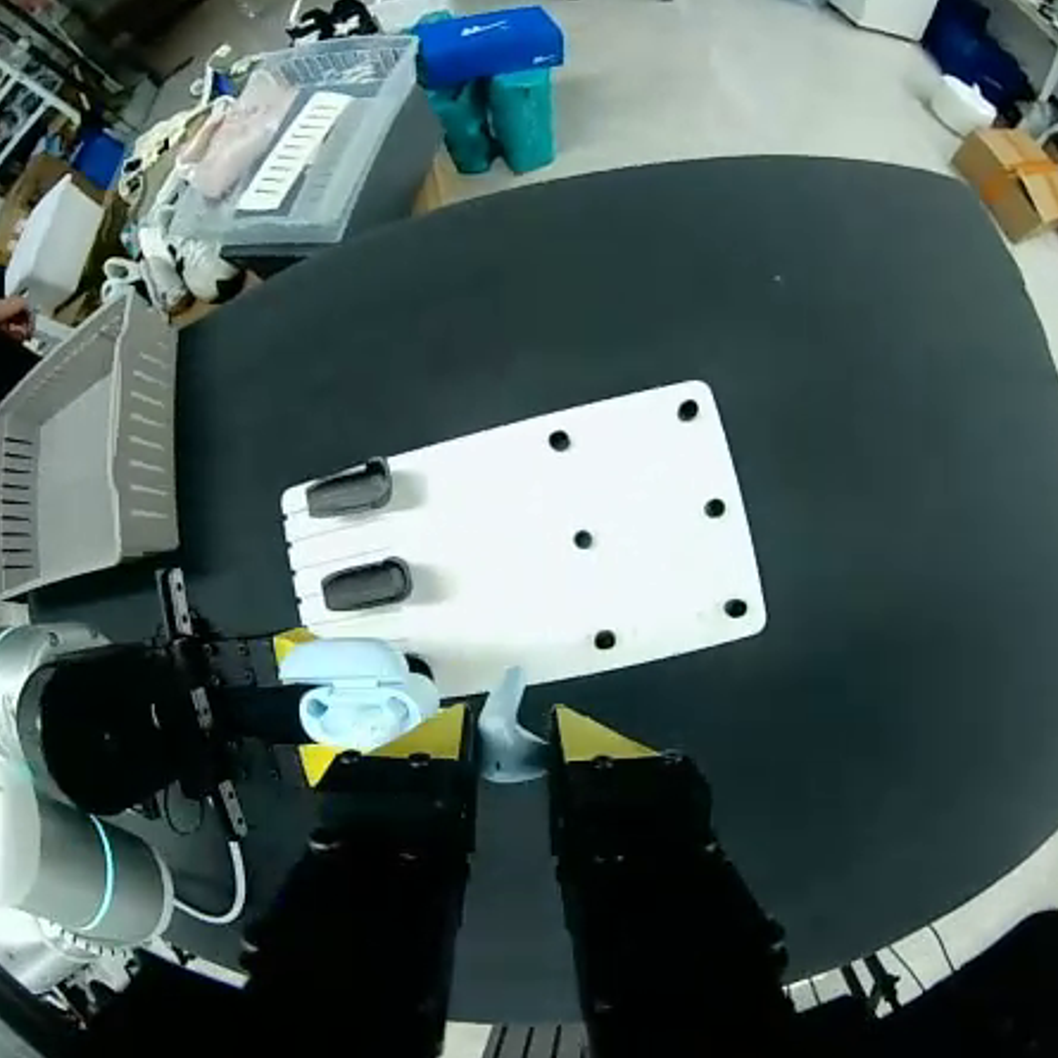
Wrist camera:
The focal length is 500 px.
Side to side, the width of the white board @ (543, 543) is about 15.8 centimeters.
